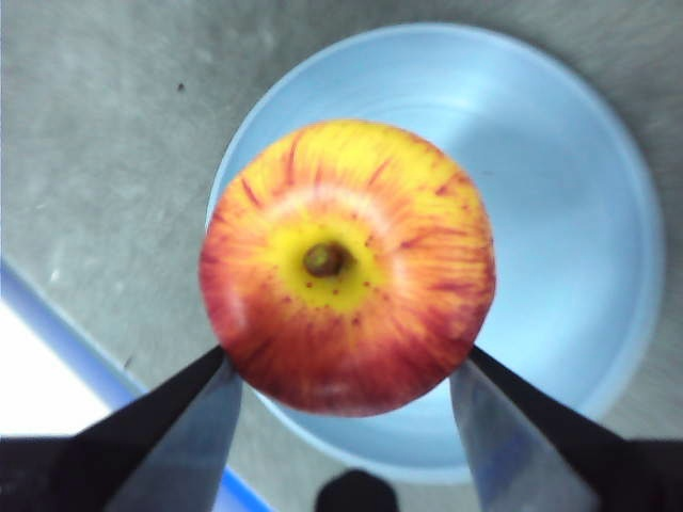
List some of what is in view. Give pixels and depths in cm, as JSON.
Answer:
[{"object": "blue plate", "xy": [566, 204], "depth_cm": 21.1}, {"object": "apple", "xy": [347, 268], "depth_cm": 10.0}]

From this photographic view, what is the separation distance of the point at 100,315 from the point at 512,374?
257 millimetres

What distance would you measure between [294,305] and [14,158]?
287 millimetres

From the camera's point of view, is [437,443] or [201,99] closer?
[437,443]

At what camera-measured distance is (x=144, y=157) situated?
276 mm

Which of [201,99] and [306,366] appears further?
[201,99]

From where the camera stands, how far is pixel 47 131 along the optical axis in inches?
11.50

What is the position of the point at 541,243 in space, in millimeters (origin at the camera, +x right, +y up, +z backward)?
(86, 5, -217)

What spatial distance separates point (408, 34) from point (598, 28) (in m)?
0.087

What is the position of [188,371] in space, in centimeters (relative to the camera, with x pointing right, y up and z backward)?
(-3.5, -2.5, -10.4)

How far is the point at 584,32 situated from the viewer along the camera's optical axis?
0.717 feet

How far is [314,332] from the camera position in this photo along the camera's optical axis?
0.099 metres

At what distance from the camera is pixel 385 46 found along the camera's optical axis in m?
0.211

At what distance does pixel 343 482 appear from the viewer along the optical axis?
0.825 ft

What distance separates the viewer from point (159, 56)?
0.894ft

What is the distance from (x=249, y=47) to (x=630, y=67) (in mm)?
185

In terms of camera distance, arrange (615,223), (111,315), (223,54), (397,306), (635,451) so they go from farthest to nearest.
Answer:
(111,315) > (223,54) > (615,223) > (397,306) > (635,451)

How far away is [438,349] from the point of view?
98mm
